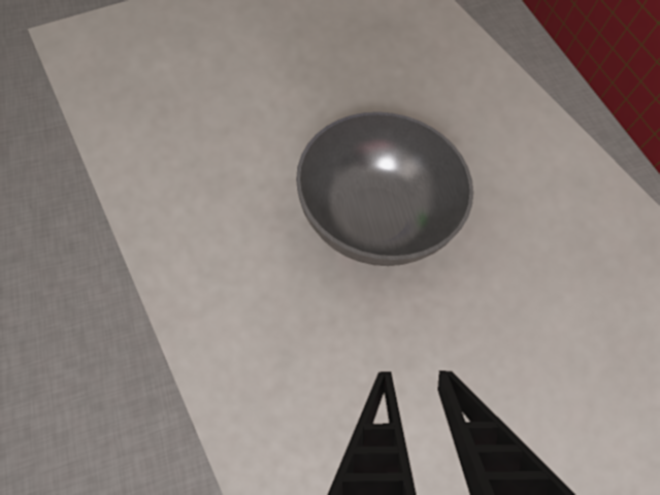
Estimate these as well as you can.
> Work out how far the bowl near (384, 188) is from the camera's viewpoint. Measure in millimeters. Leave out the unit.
411
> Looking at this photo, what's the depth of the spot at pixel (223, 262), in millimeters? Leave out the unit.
375
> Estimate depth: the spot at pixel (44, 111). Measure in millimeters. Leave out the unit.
435
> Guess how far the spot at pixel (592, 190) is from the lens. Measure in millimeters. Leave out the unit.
427
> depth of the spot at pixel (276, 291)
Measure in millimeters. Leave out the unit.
366
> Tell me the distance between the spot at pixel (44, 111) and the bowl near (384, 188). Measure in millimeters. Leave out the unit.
317
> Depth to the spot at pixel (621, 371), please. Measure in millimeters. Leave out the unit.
353
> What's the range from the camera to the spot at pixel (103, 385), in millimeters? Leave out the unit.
330
